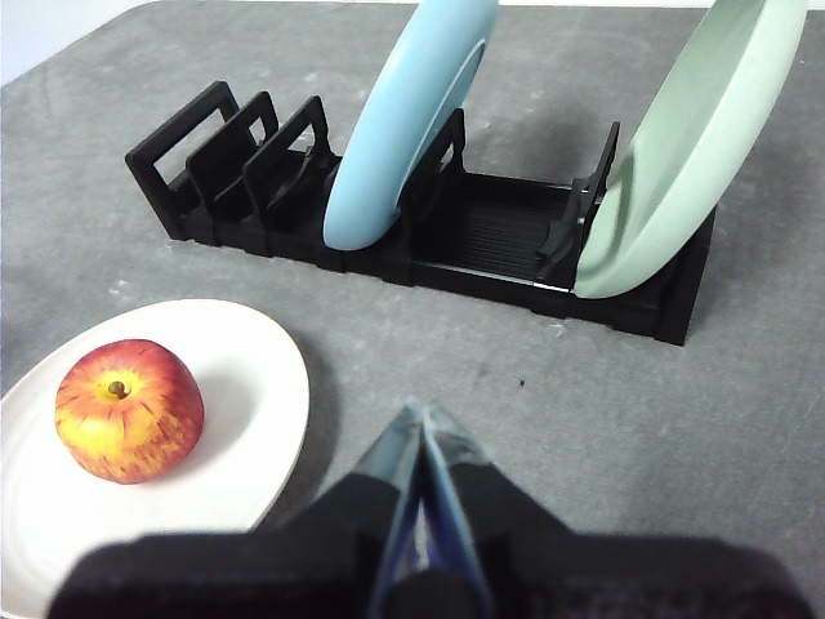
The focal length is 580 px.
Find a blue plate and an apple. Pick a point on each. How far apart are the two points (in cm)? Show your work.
Blue plate: at (431, 67), depth ~ 28.3 cm
Apple: at (130, 405), depth ~ 28.8 cm
Difference in the image plane ~ 22.2 cm
Depth difference = 28.8 - 28.3 = 0.5 cm
Straight-line distance = sqrt(difference in the image plane**2 + depth difference**2) = sqrt(22.2**2 + 0.5**2) = 22.2 cm
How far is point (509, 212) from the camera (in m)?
0.439
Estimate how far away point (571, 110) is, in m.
0.529
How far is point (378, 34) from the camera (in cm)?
69.6
